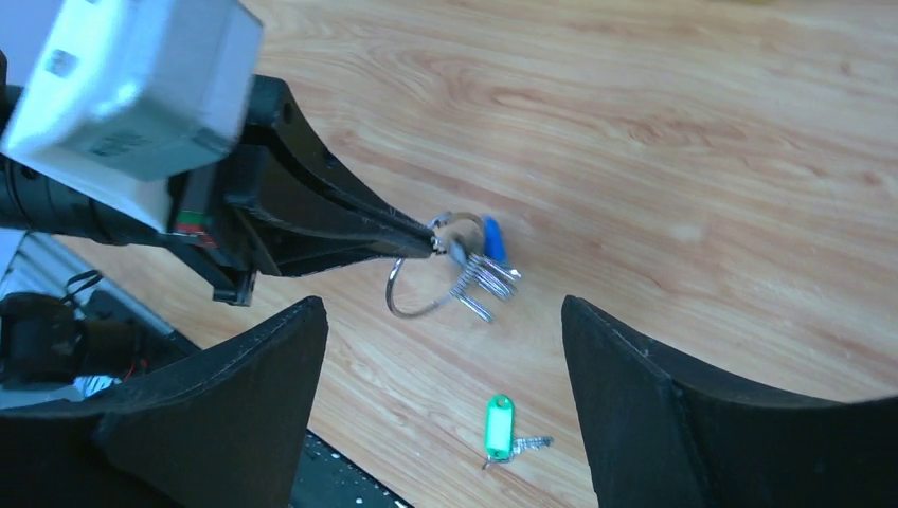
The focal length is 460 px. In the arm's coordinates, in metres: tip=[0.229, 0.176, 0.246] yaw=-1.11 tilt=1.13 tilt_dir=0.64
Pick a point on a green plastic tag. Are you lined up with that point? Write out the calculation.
Green plastic tag: at (500, 407)
Where the gripper would land if it went straight down: (543, 334)
Offset right in the picture ≈ -0.037 m
Offset up in the picture ≈ -0.056 m
Picture right, in the arm's axes = (cos(yaw), sin(yaw)) = (cos(-1.11), sin(-1.11)) = (0.445, -0.896)
Picture up, in the arm's axes = (-sin(yaw), cos(yaw)) = (0.896, 0.445)
Move = offset right · picture right + offset up · picture up = -0.037 · (0.445, -0.896) + (-0.056) · (0.896, 0.445) = (-0.067, 0.008) m
New position = tip + move = (0.229, 0.176) + (-0.067, 0.008) = (0.162, 0.184) m
Distance to move = √((-0.067)² + 0.008²) = 0.067 m
Lined up (within 0.02 m)? 0.067 ≥ 0.02, so no
